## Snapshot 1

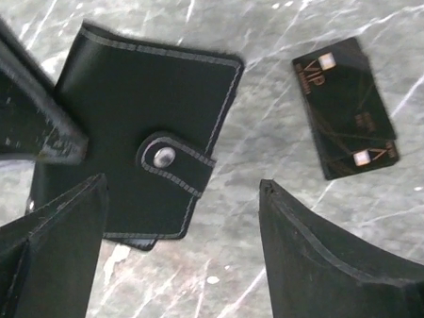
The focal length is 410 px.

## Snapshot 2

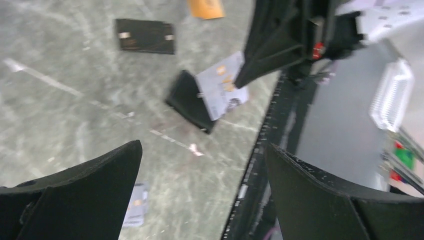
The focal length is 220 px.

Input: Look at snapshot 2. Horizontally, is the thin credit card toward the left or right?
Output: Left.
